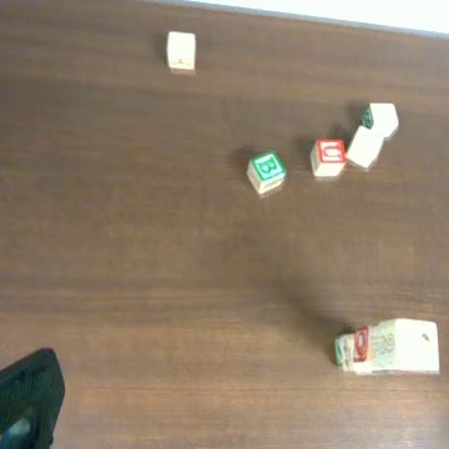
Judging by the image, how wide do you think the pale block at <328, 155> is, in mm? 39 mm
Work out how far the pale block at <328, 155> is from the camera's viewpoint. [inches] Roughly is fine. 18 in
